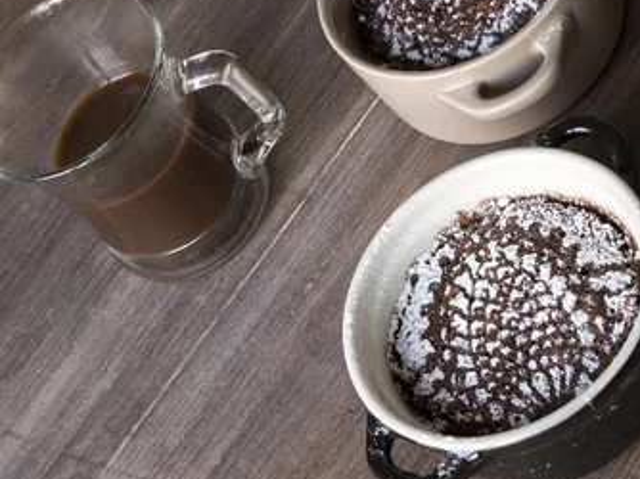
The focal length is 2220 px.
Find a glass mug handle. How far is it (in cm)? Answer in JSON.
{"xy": [248, 94], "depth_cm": 81.1}
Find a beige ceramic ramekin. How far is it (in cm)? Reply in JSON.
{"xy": [510, 66], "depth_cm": 76.6}
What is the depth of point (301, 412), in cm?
78.5
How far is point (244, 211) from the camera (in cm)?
83.4
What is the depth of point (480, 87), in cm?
77.0
